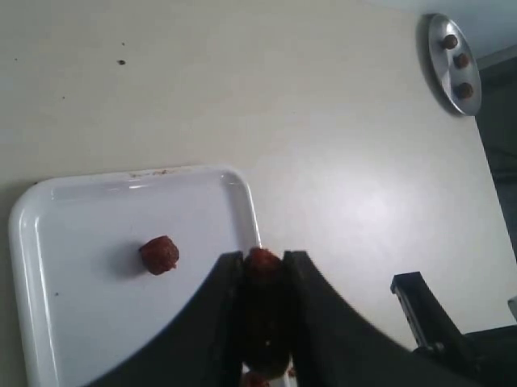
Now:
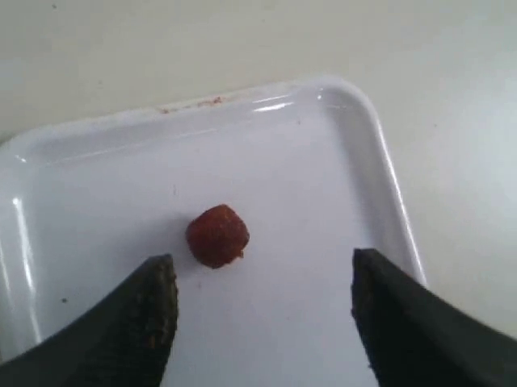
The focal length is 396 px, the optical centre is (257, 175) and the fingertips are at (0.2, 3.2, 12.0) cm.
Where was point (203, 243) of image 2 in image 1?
[155, 257]
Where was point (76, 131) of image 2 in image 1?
[78, 183]
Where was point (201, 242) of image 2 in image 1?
[154, 256]
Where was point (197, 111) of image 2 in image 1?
[152, 177]
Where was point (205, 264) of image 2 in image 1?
[151, 272]
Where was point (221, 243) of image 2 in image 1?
[167, 257]
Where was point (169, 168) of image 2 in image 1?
[131, 211]
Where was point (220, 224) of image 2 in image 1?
[166, 247]
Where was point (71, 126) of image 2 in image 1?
[75, 179]
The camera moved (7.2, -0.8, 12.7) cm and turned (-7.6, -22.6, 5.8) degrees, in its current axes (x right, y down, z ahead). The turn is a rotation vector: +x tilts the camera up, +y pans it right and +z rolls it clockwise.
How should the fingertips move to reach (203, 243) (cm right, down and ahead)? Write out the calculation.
Match in image 1: (155, 257)
Lens distortion: small
Without the rotation = (155, 257) rotated by (7.6, 22.6, -5.8) degrees = (320, 203)
Parallax in x = 320 − 203 = 117 px
Pixels from centre = 320 − 257 = 63 px
Depth = (focal length × move right − pixels from centre × move ahead) ÷ parallax = (396 × 7.2 − 63 × 12.7) ÷ 117 = (2851.2 − 800.1) ÷ 117 = 2051.1 ÷ 117 = 17.5 cm
Right of the camera = (x − centre x) × depth ÷ focal length = (203 − 257) × 17.5 ÷ 396 = -2.4 cm
Down from the camera = (y − centre y) × depth ÷ focal length = (243 − 175) × 17.5 ÷ 396 = 3.0 cm
Offset = (right, down, depth) − fingertips = (-2.4, 3.0, 17.5) − (0.2, 3.2, 12.0) = (-2.6, -0.2, 5.5) cm
Would the fingertips close on that exact spot? no
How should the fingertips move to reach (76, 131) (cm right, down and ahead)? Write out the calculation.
Match in image 1: (78, 183)
Lens distortion: small
Without the rotation = (78, 183) rotated by (7.6, 22.6, -5.8) degrees = (244, 140)
Parallax in x = 244 − 76 = 168 px
Pixels from centre = 244 − 257 = -13 px
Depth = (focal length × move right − pixels from centre × move ahead) ÷ parallax = (396 × 7.2 − (-13) × 12.7) ÷ 168 = (2851.2 − (-165.1)) ÷ 168 = 3016.3 ÷ 168 = 18.0 cm
Right of the camera = (x − centre x) × depth ÷ focal length = (76 − 257) × 18.0 ÷ 396 = -8.2 cm
Down from the camera = (y − centre y) × depth ÷ focal length = (131 − 175) × 18.0 ÷ 396 = -2.0 cm
Offset = (right, down, depth) − fingertips = (-8.2, -2.0, 18.0) − (0.2, 3.2, 12.0) = (-8.4, -5.2, 6.0) cm
Would the fingertips close on that exact spot? no
